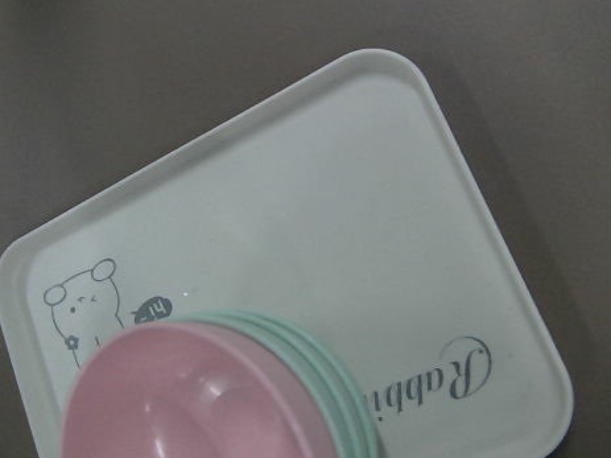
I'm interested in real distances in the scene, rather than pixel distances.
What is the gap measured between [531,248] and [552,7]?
0.379 feet

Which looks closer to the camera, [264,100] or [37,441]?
[264,100]

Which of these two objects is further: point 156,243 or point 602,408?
point 156,243

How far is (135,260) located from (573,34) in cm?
26.1

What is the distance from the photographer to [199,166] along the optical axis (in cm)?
34.4

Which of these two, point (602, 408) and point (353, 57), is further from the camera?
point (353, 57)

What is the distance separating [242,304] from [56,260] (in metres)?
0.129

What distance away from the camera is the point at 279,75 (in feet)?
1.091

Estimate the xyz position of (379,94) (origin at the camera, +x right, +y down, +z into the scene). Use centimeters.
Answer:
(3.8, -6.9, 31.1)

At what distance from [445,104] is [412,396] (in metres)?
0.143

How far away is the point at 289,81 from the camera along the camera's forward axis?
330 millimetres

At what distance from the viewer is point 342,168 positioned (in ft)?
1.036

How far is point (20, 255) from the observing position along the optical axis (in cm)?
38.3

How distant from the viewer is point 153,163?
35.4cm

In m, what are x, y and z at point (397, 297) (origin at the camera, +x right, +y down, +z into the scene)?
(0.045, 0.033, 0.301)

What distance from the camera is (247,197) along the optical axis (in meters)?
0.333

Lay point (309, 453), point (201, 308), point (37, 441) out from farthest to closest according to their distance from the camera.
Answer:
point (37, 441)
point (201, 308)
point (309, 453)

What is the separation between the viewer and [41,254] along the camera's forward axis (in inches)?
14.91

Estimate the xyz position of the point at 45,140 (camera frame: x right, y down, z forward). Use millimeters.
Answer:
(-166, -56, 383)

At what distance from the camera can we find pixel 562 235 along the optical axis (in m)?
0.281

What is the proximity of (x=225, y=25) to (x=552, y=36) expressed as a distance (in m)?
0.175

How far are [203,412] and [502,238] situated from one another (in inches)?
6.48

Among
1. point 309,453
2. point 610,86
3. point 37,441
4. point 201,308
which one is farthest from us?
point 37,441
